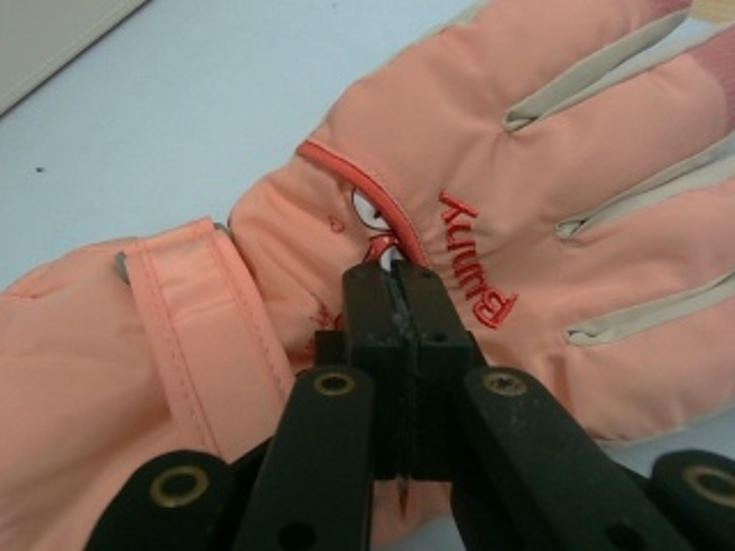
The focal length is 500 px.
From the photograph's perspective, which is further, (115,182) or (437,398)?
(115,182)

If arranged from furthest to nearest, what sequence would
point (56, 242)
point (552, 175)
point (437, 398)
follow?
point (56, 242) > point (552, 175) > point (437, 398)

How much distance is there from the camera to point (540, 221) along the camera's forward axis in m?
0.114

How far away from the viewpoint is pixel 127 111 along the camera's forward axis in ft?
0.606

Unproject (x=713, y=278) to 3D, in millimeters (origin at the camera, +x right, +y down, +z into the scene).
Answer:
(69, 1, 103)

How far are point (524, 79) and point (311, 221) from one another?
57 mm

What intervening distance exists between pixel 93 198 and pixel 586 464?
170 mm

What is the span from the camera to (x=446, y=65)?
114mm

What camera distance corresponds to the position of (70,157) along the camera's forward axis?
0.580ft

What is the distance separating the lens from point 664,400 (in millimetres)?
96

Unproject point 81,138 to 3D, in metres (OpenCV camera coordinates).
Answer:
(-0.107, -0.051, 0.180)

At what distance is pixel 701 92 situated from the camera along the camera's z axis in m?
0.109

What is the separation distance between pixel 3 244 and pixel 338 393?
0.154m

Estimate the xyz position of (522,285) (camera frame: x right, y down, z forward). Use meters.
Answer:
(0.035, 0.002, 0.116)

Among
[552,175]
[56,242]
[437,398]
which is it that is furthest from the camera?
[56,242]

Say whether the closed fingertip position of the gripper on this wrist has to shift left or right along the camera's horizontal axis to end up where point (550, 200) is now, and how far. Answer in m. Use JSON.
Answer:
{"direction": "right", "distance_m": 0.036}

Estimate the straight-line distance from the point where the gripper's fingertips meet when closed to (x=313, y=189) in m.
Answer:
0.030

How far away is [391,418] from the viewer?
77mm

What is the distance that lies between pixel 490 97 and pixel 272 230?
0.188ft

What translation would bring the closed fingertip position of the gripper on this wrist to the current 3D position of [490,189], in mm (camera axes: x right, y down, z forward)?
(24, -26, 0)

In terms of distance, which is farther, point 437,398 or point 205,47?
point 205,47

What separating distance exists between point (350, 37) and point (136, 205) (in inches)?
4.02

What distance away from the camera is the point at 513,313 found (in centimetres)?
11.4

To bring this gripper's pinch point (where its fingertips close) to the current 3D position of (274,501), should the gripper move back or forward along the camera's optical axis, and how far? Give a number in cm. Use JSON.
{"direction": "back", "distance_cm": 6.2}

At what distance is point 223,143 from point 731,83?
0.143 meters

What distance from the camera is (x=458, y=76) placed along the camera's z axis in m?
0.113

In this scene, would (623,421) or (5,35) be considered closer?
(623,421)
